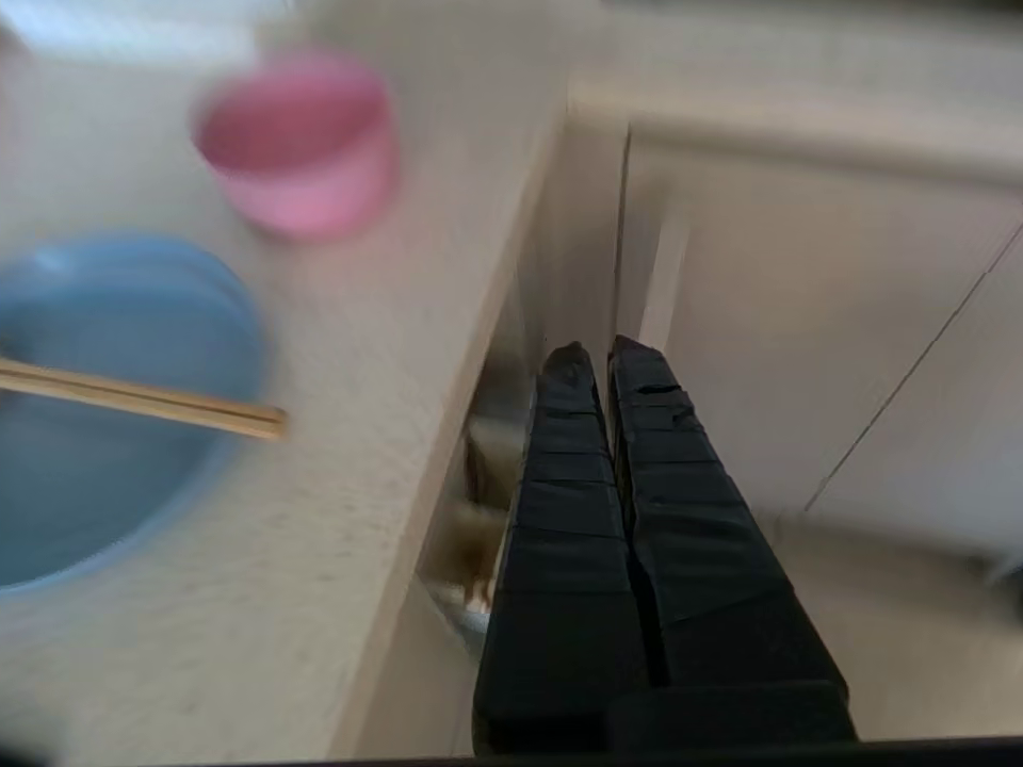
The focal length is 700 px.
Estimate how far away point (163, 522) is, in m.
0.337
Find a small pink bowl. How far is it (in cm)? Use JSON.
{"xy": [297, 145], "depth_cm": 45.4}
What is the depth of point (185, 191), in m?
0.468
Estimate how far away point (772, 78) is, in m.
0.501
